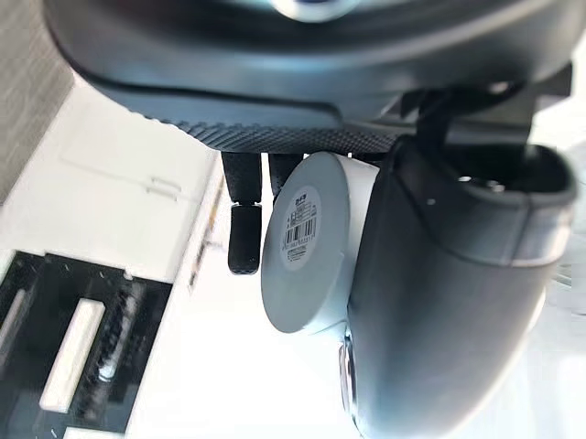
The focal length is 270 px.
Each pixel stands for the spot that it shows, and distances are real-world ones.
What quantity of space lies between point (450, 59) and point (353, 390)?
0.076 m

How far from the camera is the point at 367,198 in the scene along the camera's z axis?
0.075 meters

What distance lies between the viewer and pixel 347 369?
7.4 centimetres

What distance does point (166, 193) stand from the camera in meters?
1.313

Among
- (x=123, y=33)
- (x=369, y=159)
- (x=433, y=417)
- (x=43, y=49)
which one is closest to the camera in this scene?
(x=123, y=33)

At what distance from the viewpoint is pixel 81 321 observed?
2.749 ft

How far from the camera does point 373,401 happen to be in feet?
0.222

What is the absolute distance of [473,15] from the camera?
3.7 centimetres

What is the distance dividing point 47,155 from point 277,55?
1.633 metres

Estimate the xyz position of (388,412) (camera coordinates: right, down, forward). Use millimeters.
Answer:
(19, 43, 66)

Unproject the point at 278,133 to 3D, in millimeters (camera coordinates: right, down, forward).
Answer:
(-9, -31, 85)

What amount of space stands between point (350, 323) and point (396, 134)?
51 millimetres

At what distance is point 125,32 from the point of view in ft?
0.134

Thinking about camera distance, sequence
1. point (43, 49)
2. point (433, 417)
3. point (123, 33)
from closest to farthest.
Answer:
1. point (123, 33)
2. point (433, 417)
3. point (43, 49)

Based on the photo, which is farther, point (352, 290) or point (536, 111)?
point (352, 290)

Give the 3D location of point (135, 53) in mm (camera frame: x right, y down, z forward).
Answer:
(-28, -29, 43)

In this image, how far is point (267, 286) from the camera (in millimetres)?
108

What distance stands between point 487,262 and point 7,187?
1.642 metres

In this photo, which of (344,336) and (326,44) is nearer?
(326,44)

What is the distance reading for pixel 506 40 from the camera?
0.040 m

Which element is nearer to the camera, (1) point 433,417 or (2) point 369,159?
(1) point 433,417

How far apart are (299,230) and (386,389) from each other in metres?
0.053

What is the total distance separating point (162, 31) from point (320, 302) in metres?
0.065
